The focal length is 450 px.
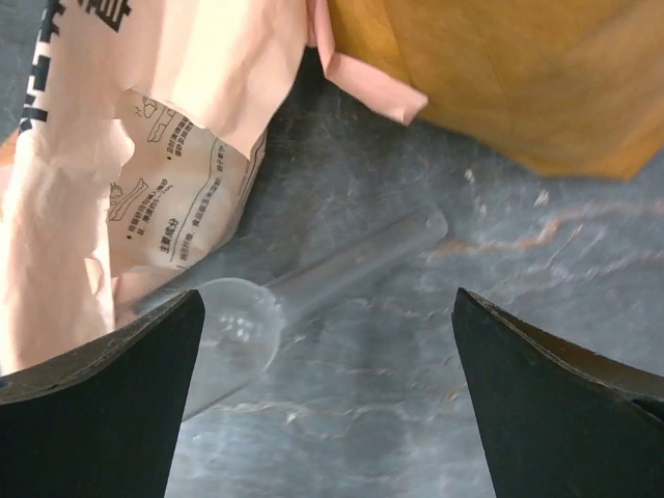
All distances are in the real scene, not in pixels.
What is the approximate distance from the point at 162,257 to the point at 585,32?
18.0 centimetres

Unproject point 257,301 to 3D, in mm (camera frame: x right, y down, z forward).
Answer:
(-45, 32, 275)

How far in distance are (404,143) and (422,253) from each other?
0.248ft

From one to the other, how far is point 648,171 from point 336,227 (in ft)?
0.668

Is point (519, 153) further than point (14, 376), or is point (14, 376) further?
point (519, 153)

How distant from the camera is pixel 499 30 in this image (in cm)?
13.3

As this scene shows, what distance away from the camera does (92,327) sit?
16.9cm

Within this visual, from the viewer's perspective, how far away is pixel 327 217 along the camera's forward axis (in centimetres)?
28.8

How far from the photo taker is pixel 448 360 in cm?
26.3

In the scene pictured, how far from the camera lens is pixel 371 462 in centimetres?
25.2

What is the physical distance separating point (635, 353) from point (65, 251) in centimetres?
29.6

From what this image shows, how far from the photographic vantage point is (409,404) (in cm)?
25.9

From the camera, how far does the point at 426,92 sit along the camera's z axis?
189 millimetres

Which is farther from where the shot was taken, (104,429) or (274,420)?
(274,420)

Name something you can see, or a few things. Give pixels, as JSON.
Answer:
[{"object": "clear scoop", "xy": [242, 331]}]

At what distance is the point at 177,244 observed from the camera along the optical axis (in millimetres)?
208

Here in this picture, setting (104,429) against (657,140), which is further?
(657,140)

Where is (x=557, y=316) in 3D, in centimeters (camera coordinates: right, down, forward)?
(13.5, 4.1, 26.6)
